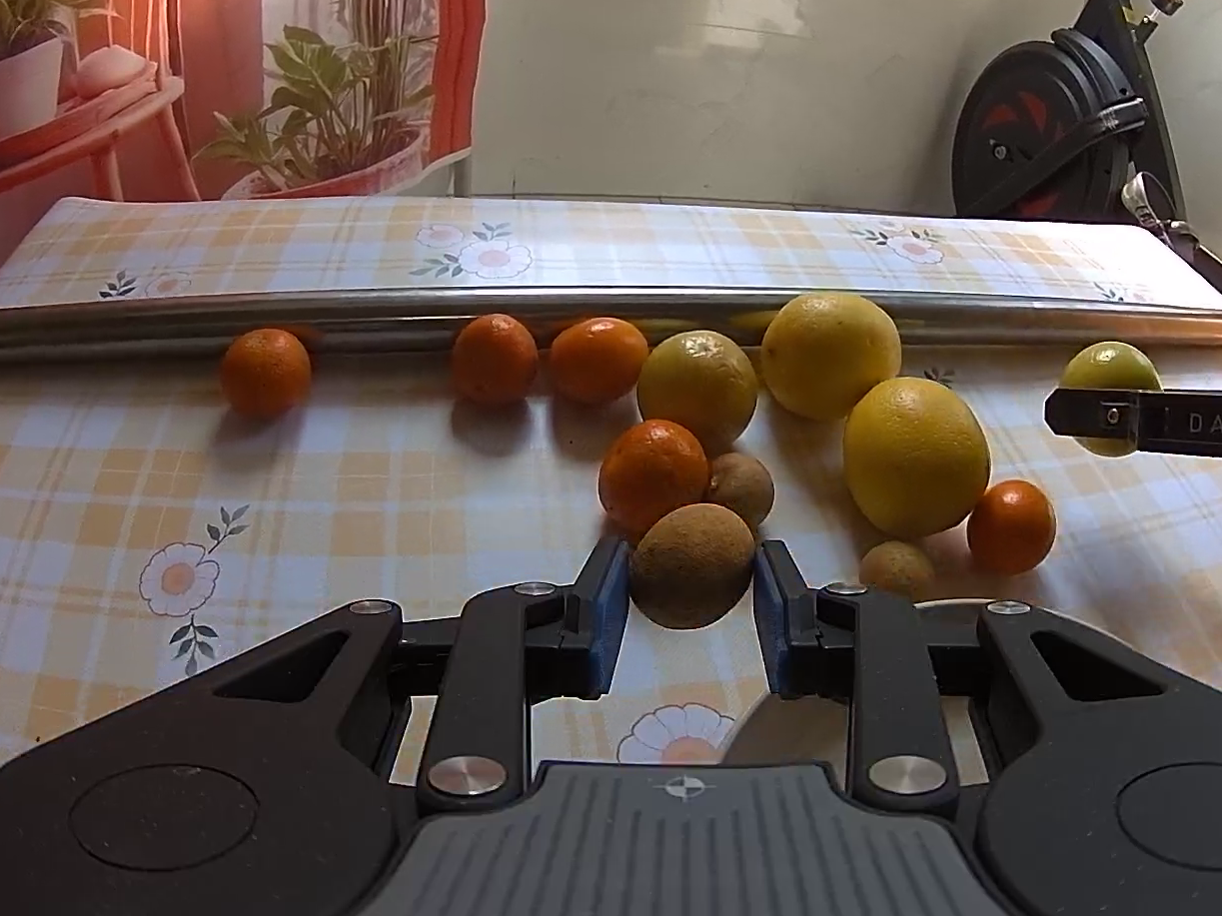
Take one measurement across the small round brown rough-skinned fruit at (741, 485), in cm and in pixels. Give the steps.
Actual size ≈ 2.6 cm
Endpoints: (711, 466), (771, 504)
Size in pixels = √((771 - 711)² + (504 - 466)²) = 71 px
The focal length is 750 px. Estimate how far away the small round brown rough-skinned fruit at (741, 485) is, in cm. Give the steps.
Depth = focal length · actual size / size in pixels = 750 · 2.6 / 71 = 27.5 cm
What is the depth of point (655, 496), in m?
0.25
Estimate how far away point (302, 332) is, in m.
0.29
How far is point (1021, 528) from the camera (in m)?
0.26
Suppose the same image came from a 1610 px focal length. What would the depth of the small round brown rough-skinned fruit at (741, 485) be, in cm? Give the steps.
Depth = focal length · actual size / size in pixels = 1610 · 2.6 / 71 = 59.0 cm
